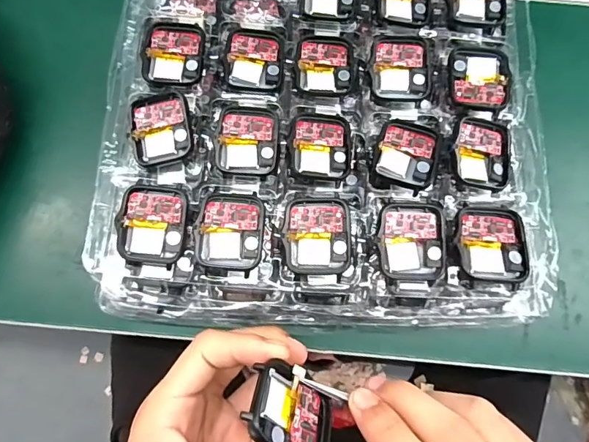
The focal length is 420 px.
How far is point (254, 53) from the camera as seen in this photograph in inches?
10.53

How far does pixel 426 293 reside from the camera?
0.249 m

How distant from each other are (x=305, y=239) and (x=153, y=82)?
138 mm

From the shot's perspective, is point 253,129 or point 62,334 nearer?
point 253,129

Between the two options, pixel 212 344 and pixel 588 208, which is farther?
pixel 588 208

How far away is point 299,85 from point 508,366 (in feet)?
0.789

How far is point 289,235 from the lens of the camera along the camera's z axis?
0.802 ft

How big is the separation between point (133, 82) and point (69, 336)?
35.90 inches

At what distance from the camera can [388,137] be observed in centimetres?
26.2

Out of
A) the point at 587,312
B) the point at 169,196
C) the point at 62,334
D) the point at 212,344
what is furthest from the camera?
the point at 62,334

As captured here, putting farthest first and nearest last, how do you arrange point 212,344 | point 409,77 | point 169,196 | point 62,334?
point 62,334, point 409,77, point 169,196, point 212,344

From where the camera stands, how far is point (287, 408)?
20.0 cm

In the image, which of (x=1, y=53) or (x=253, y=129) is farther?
(x=1, y=53)

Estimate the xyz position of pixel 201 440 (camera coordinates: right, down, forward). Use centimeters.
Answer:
(-4.8, 11.1, 22.4)

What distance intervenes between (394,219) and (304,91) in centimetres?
9.9

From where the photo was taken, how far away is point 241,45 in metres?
0.267

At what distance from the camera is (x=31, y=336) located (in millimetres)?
958

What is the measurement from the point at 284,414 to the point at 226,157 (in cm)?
14.3

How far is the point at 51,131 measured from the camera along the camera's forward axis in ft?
1.077

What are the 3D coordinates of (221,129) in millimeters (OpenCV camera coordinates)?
(-45, -56, 254)

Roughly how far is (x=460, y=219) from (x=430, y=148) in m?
0.047

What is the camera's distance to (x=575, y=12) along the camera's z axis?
343 millimetres

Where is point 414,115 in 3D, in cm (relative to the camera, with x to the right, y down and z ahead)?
(8.0, -7.1, 28.0)
